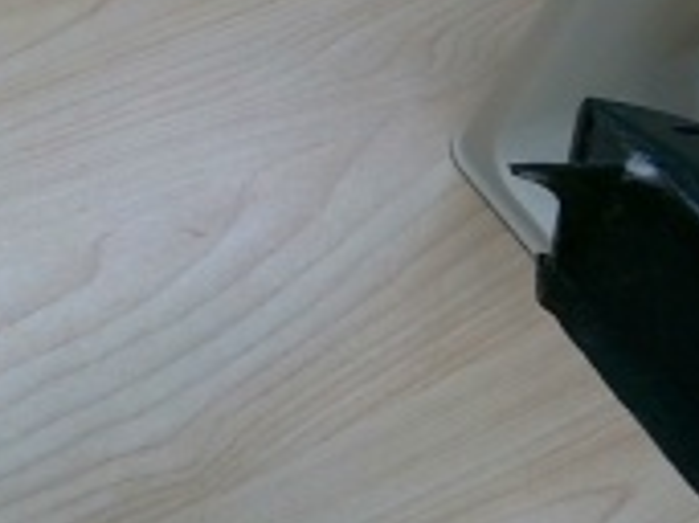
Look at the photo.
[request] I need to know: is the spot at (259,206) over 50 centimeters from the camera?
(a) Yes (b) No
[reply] b
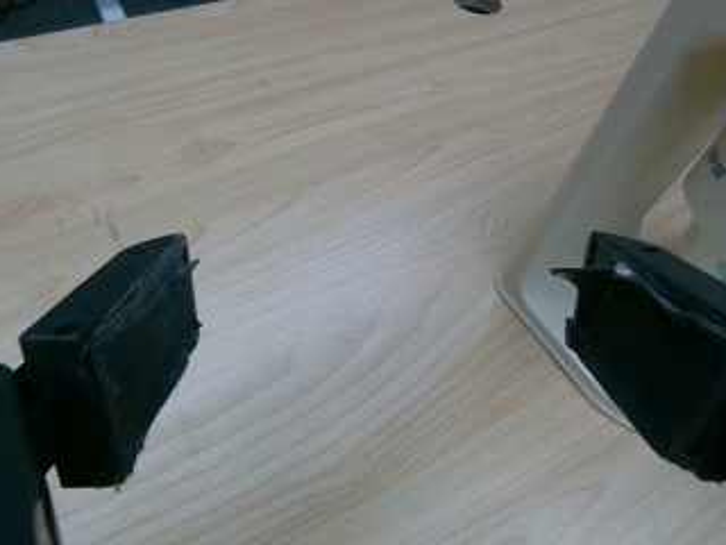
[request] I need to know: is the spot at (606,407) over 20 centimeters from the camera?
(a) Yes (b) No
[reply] a
